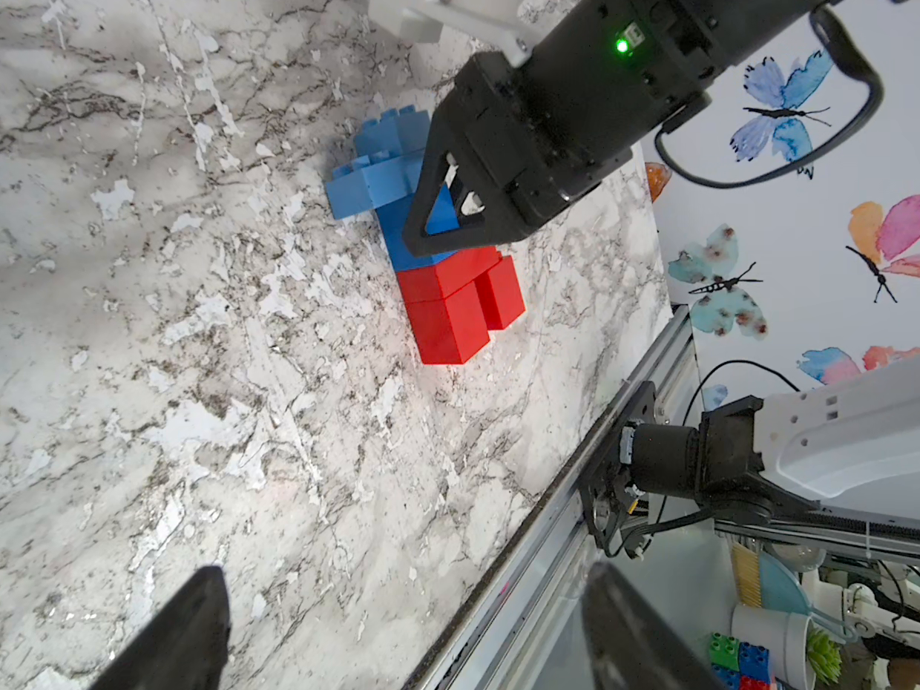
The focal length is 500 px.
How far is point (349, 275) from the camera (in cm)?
27.8
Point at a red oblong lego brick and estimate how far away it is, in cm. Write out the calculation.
Position in the image: (498, 284)
Edges: (492, 266), (508, 326)
Size in the image = sqrt((508 - 492)^2 + (326 - 266)^2) = 62 px
Actual size ≈ 3.9 cm
Depth = focal length * actual size / size in the image = 500 * 3.9 / 62 = 31.5 cm
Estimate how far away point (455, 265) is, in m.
0.286
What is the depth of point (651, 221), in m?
0.642
